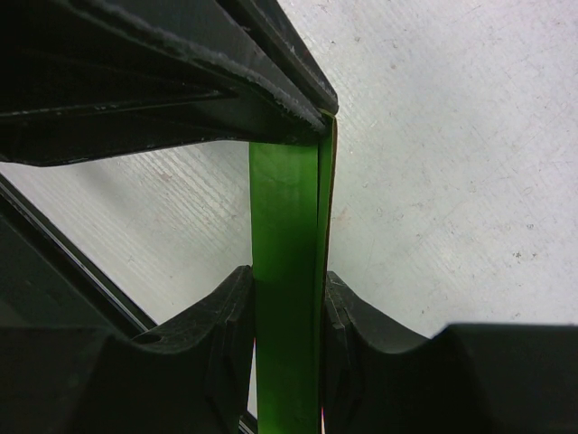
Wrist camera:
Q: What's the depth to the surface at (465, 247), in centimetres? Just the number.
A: 20.8
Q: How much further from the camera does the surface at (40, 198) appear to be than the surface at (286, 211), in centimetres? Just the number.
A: 7.8
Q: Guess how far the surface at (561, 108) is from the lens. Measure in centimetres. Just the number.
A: 19.5
